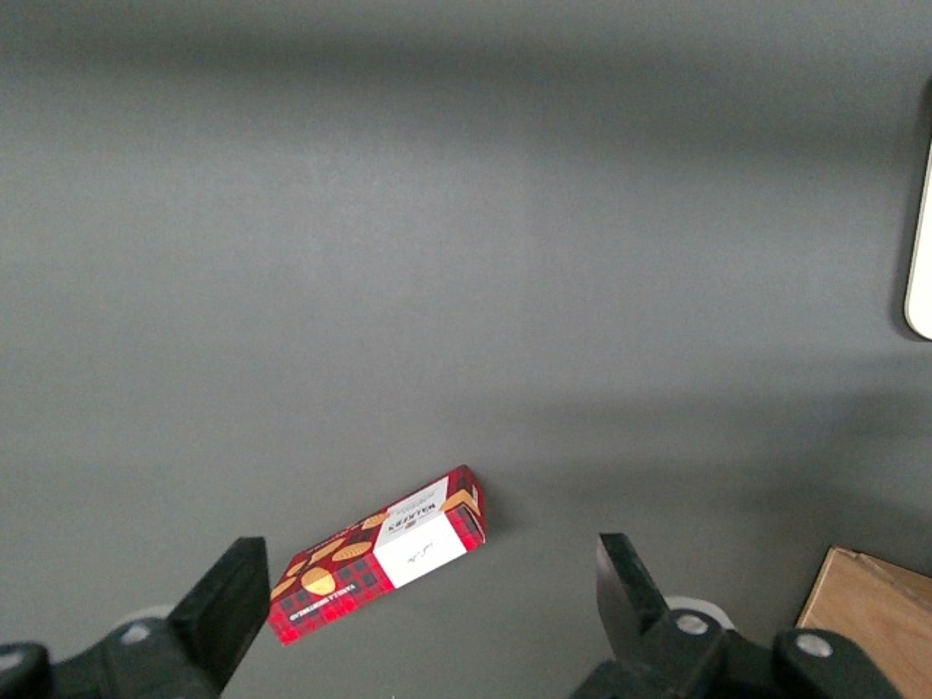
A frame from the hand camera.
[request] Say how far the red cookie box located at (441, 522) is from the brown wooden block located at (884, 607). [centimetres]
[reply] It's about 42.3 centimeters.
